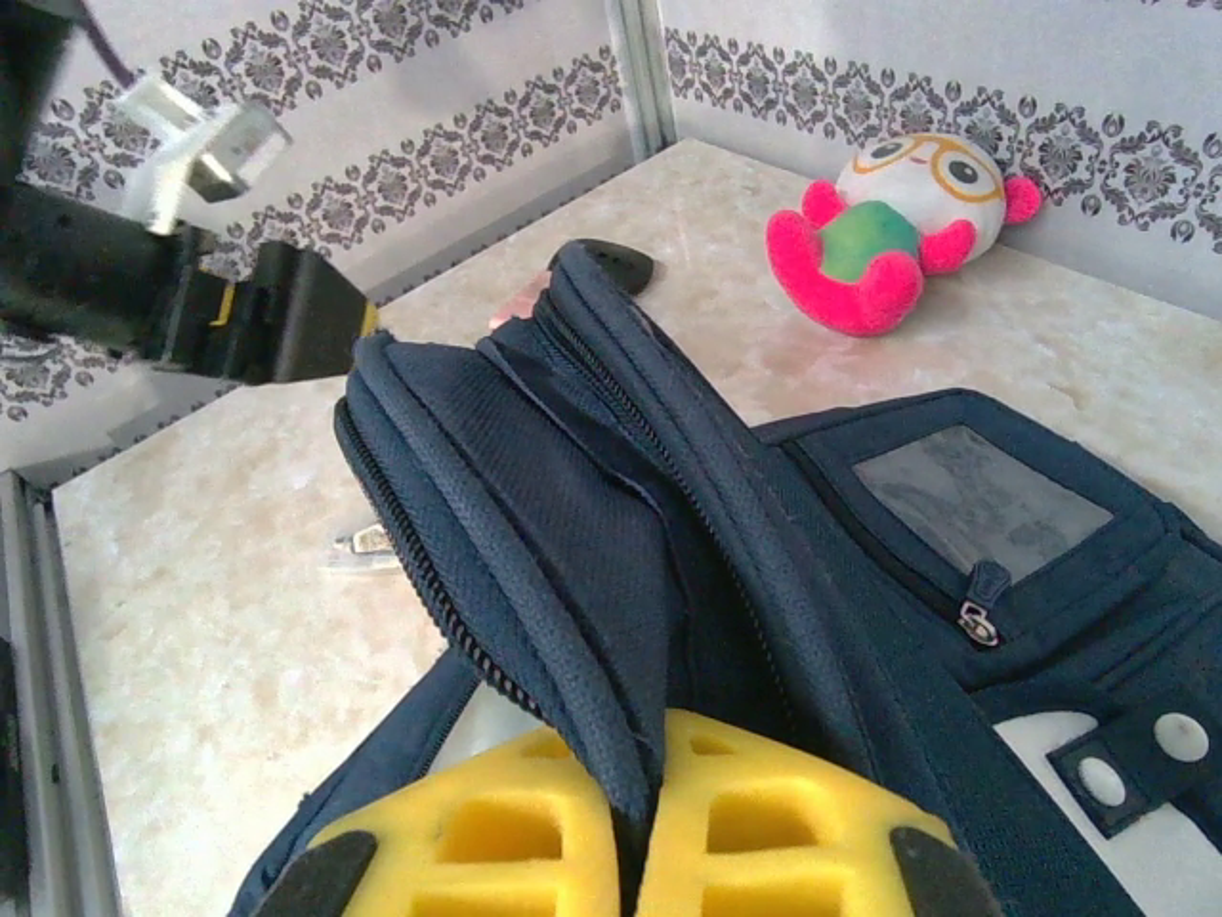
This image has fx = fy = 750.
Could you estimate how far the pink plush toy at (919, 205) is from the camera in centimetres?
51.7 cm

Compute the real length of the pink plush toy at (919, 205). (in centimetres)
17.5 cm

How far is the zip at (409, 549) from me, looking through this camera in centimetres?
8.5 cm

